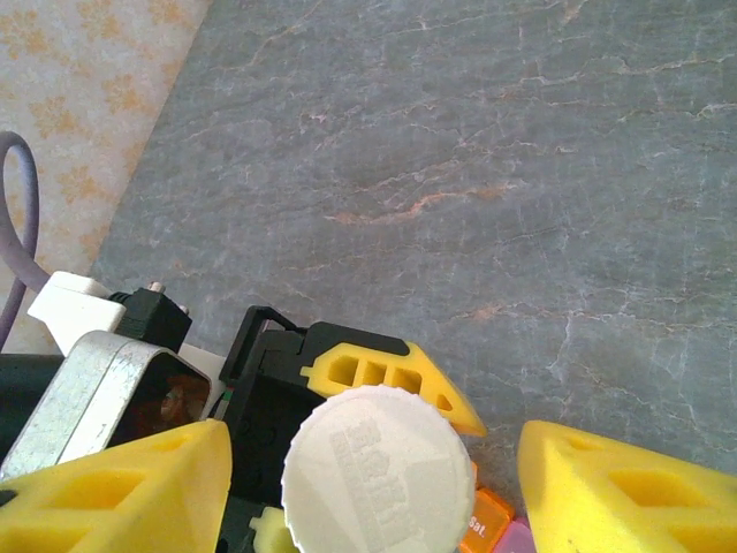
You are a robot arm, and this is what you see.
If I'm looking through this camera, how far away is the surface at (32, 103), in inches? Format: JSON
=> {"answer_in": 22.3}
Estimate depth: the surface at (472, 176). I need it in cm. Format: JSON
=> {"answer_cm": 38.1}
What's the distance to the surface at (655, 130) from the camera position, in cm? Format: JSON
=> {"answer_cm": 32.0}
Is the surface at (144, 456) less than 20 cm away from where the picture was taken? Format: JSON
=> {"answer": true}
